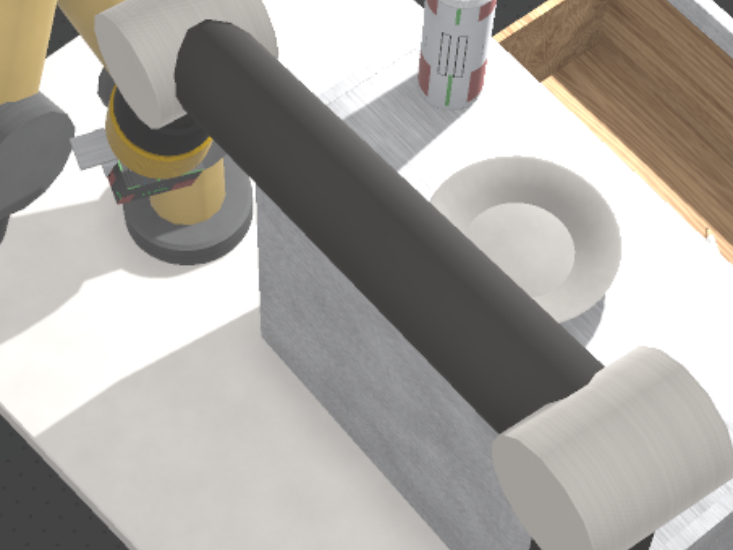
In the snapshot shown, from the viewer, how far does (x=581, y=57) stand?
63.52 inches

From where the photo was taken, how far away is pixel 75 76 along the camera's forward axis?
5.872 ft

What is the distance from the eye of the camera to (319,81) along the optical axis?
5.896 ft

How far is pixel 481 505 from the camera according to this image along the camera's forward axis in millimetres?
1410

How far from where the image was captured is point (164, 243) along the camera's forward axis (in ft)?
5.419

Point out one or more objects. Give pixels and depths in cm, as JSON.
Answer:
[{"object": "can", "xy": [457, 29], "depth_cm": 130.1}, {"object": "plate", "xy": [538, 228], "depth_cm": 133.4}]

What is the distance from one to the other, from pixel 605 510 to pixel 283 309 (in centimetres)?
76.6

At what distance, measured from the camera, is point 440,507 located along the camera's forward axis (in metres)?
1.495

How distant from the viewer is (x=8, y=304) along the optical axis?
1.651m

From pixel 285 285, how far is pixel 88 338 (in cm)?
23.9

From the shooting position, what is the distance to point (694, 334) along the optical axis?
1.296m

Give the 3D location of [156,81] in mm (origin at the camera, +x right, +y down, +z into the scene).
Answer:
(-127, -117, 1054)

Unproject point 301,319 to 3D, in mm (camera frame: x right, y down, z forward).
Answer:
(-56, 39, 1517)

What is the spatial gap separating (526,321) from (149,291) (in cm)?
83.8
